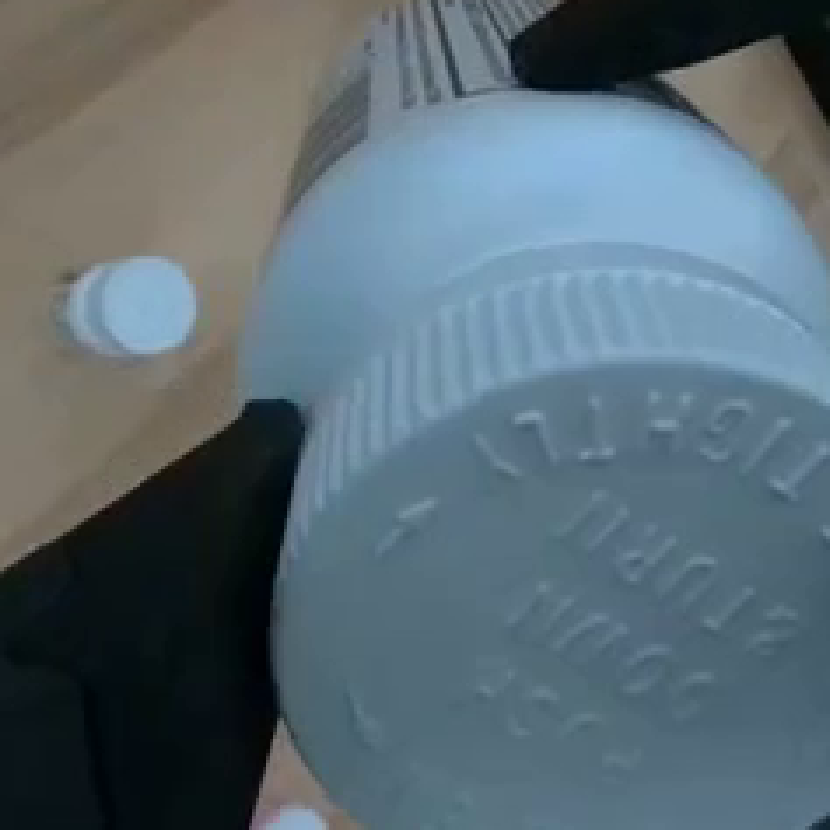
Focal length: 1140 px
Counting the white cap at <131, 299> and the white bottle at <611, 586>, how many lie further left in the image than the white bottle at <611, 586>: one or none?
one
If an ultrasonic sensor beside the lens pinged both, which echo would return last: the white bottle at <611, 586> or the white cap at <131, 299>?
the white cap
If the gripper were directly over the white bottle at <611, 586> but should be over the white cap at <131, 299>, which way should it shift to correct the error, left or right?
left
